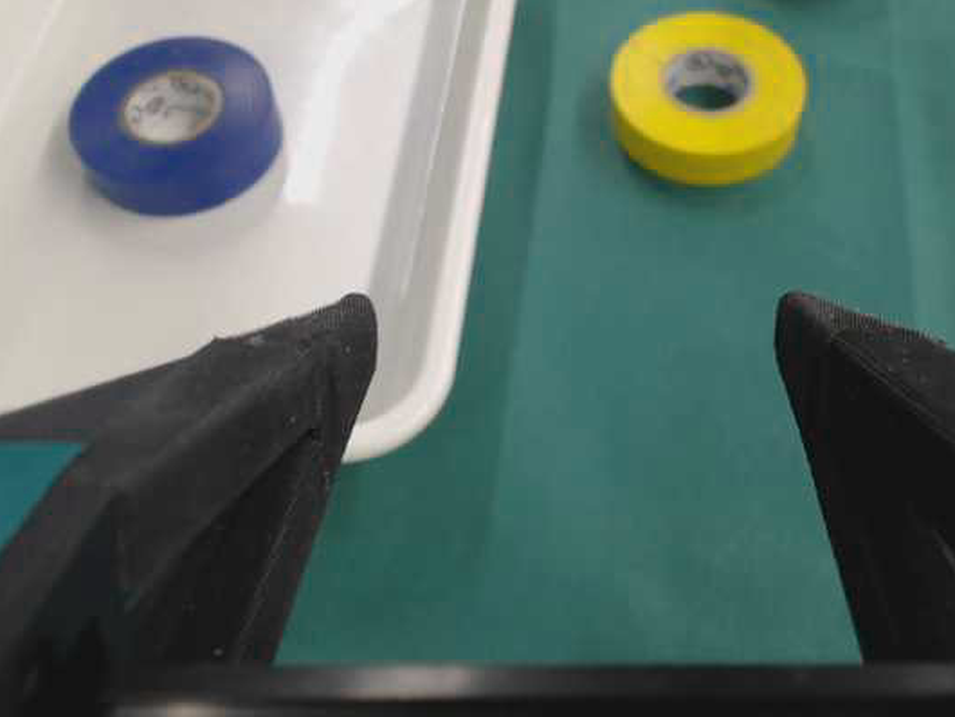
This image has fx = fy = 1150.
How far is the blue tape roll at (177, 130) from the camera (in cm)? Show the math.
Actual size ≈ 7.2 cm
Edges: (81, 158), (271, 95)
Size in pixels = √((271 - 81)² + (158 - 95)²) = 200 px
Depth = focal length · actual size / size in pixels = 1150 · 7.2 / 200 = 41.4 cm
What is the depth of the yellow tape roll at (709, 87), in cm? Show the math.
Actual size ≈ 7.2 cm
Edges: (613, 99), (804, 99)
Size in pixels = 804 - 613 = 191 px
Depth = focal length · actual size / size in pixels = 1150 · 7.2 / 191 = 43.4 cm
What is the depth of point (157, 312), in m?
0.401
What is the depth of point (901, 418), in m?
0.111
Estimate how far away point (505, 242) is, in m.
0.420
